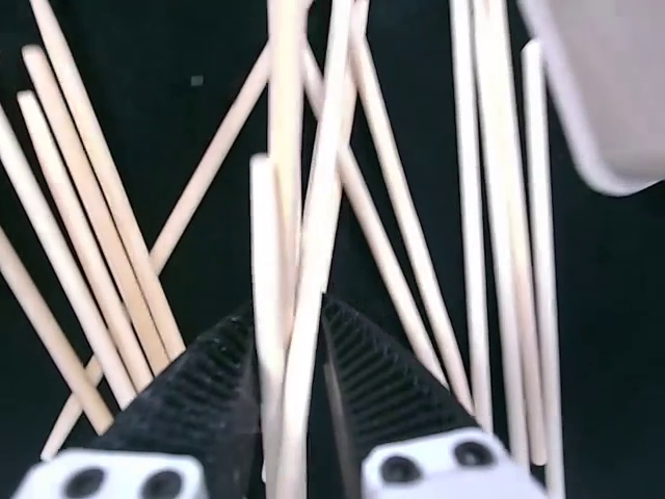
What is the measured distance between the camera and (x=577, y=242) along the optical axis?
0.168 m

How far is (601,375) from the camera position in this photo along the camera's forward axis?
0.565 feet

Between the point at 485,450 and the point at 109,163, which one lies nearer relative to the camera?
the point at 485,450

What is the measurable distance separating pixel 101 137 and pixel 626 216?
17.9cm

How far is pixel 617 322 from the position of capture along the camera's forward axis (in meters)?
0.172

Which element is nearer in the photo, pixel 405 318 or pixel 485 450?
pixel 485 450

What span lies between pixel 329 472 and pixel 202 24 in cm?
15.1

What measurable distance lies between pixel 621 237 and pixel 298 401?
0.129 meters

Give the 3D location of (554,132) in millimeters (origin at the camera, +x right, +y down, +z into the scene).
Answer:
(75, -41, 165)

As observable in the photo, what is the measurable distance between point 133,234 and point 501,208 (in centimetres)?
12.1

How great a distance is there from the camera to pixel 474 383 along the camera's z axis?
0.164 meters

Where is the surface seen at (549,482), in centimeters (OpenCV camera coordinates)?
(7.4, 8.3, 16.8)

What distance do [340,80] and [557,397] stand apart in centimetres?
13.2

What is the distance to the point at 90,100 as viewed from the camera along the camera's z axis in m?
0.143

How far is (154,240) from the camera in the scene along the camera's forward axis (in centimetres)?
14.8

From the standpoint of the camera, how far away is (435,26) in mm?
157

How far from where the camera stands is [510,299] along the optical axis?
16.4 cm

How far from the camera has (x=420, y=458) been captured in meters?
0.077

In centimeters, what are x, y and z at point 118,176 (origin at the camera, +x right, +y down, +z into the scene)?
(-6.9, -2.3, 14.6)

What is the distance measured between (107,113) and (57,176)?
2.4 cm
